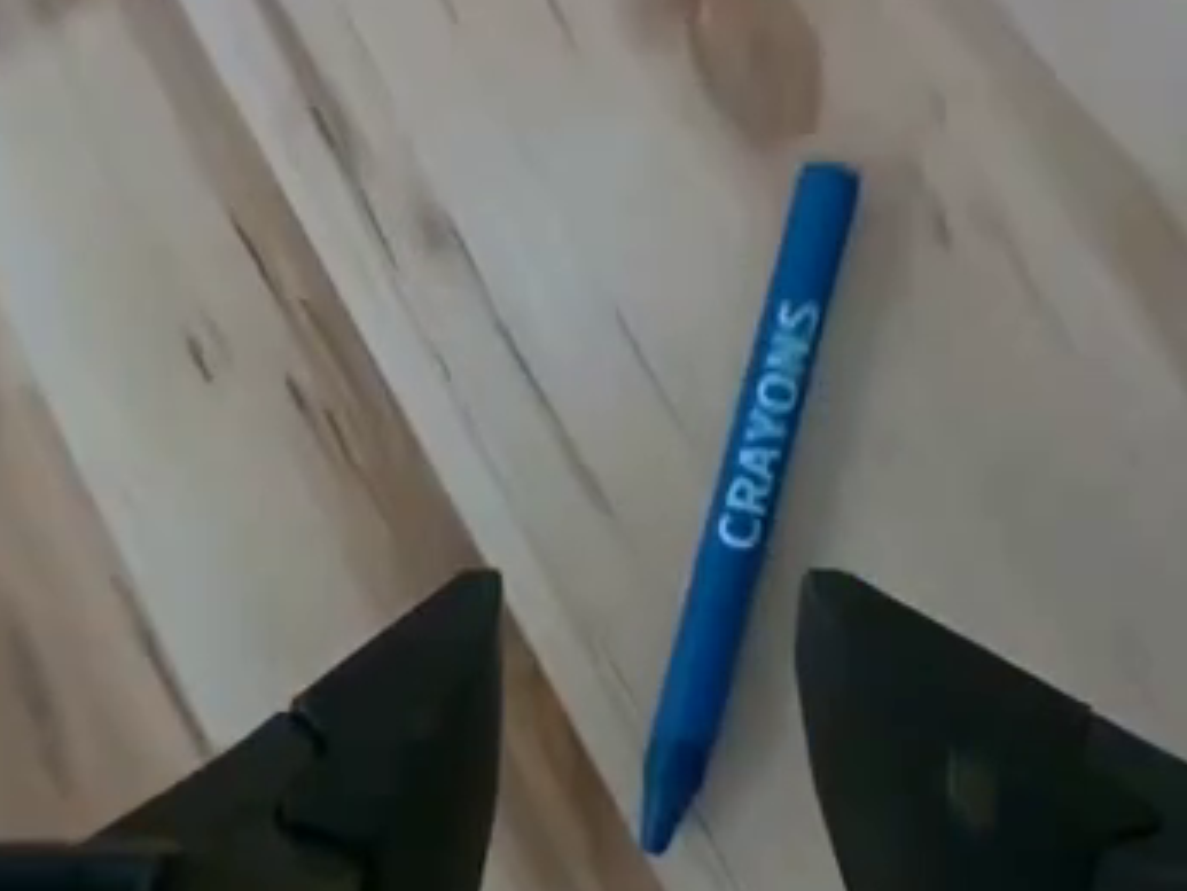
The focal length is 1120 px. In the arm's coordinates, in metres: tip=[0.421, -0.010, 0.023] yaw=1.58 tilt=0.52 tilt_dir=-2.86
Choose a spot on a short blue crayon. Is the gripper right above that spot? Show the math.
Short blue crayon: pixel (755, 507)
Going straight down, the gripper lands at: (687, 622)
Offset right in the picture ~ 0.009 m
Offset up in the picture ~ 0.015 m
Picture right, in the arm's axes = (cos(yaw), sin(yaw)) = (cos(1.58), sin(1.58)) = (-0.009, 1.000)
Picture up, in the arm's axes = (-sin(yaw), cos(yaw)) = (-1.000, -0.009)
Move = offset right * picture right + offset up * picture up = 0.009 * (-0.009, 1.000) + 0.015 * (-1.000, -0.009) = (-0.015, 0.009) m
New position = tip + move = (0.421, -0.010) + (-0.015, 0.009) = (0.406, -0.001) m
Distance to move = sqrt((-0.015)**2 + 0.009**2) = 0.017 m
Lined up (within 0.02 m)? 0.017 < 0.02, so yes
